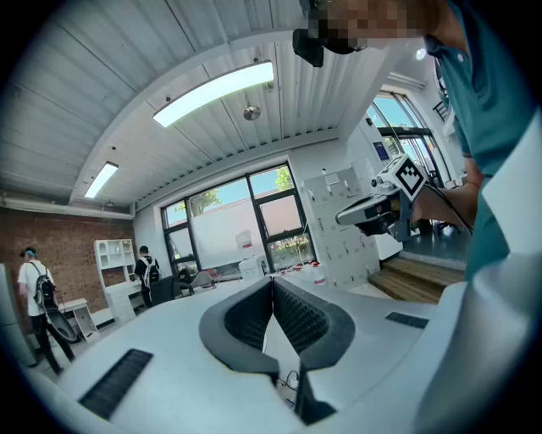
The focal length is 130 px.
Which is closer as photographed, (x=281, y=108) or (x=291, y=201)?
(x=281, y=108)

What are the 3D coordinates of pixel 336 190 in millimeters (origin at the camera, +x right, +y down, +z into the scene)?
(1157, -444, 2138)

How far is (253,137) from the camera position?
2.45 metres

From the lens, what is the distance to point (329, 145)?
9.127 ft

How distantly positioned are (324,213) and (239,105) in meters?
2.25

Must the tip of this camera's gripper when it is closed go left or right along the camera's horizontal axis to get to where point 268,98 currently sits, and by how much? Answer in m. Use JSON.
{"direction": "left", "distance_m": 0.074}

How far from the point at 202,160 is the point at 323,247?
10.262 ft

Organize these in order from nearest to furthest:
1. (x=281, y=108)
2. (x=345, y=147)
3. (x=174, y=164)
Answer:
(x=281, y=108)
(x=174, y=164)
(x=345, y=147)

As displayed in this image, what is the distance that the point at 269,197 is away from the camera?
315.4 cm

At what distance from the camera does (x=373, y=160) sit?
103.81 inches

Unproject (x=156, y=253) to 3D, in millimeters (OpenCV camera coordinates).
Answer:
(-3435, 1155, 2938)

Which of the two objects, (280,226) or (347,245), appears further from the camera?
(280,226)

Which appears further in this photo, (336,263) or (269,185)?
(269,185)

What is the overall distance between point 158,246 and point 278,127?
444.5 cm

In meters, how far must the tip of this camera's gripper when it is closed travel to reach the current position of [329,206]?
2.26

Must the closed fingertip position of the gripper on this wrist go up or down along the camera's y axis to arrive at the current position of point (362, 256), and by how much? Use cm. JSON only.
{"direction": "down", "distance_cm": 69.3}

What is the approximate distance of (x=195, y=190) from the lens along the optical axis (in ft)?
10.39

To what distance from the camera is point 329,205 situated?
2130mm

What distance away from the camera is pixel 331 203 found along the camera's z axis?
6.983ft

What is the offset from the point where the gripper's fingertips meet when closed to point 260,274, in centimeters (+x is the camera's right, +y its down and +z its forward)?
(-23.6, 109.3, 222.3)

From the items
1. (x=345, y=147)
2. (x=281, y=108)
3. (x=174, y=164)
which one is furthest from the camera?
(x=345, y=147)

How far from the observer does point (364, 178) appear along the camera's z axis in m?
2.61

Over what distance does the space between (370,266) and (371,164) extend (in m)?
2.42

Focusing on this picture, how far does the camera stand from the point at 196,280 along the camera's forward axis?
2521 millimetres

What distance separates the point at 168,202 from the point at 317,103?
4527 millimetres

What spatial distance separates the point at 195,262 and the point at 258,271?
2199mm

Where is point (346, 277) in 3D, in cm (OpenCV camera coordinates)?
(131.3, 110.6, 193.9)
